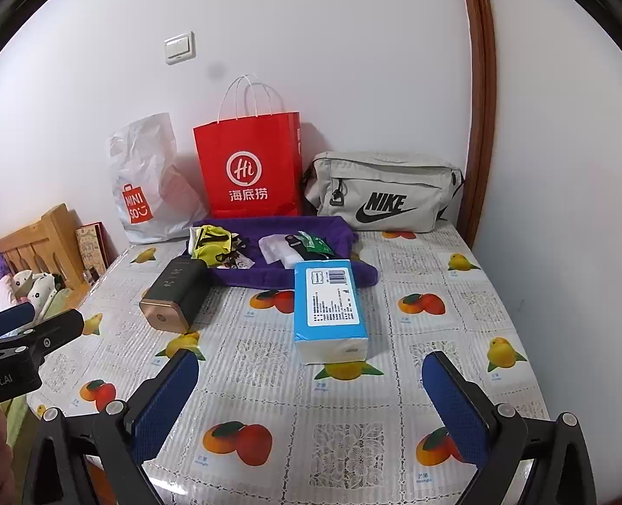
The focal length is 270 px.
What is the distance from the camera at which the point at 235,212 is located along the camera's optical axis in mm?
644

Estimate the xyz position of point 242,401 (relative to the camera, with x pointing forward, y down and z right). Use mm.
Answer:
(283, 183, -85)

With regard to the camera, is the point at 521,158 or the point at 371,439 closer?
the point at 371,439

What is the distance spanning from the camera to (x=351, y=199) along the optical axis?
590 mm

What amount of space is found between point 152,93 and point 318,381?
0.84 m

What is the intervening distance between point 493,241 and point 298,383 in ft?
2.11

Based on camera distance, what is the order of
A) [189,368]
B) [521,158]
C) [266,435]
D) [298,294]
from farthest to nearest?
[521,158]
[298,294]
[266,435]
[189,368]

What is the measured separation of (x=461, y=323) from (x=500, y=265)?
346 mm

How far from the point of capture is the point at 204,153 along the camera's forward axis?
1.858 feet

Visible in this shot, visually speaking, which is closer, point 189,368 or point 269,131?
point 189,368

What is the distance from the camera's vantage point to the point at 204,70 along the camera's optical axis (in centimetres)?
55.1

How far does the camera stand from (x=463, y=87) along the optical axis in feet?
1.78

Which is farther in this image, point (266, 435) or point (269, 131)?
point (269, 131)

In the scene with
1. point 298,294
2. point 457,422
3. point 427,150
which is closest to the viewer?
point 457,422

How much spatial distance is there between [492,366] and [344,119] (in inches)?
24.93

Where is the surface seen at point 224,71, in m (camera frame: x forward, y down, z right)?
(0.557, -0.485, -0.225)

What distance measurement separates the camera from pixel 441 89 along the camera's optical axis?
0.56 metres

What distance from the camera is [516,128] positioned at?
44.4 centimetres

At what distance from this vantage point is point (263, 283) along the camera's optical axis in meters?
0.46

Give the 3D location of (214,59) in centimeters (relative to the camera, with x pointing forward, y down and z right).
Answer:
(53.5, -52.1, -25.3)

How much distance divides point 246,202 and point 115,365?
1.512ft

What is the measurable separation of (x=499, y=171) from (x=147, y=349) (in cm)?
87.4

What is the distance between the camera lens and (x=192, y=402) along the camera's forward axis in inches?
10.95
